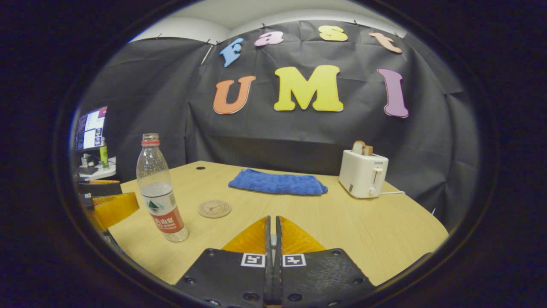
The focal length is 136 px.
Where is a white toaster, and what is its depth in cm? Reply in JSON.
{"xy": [362, 173], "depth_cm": 37.1}
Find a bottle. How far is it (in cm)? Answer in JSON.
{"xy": [162, 192], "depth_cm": 14.7}
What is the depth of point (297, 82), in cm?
61.5
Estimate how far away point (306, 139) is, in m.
0.643
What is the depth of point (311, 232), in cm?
24.4
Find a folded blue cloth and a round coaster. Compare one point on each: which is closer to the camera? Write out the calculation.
Folded blue cloth: pixel (277, 183), depth ≈ 48.7 cm
Round coaster: pixel (215, 208), depth ≈ 30.8 cm
Compare the depths: 30.8 < 48.7
Answer: round coaster
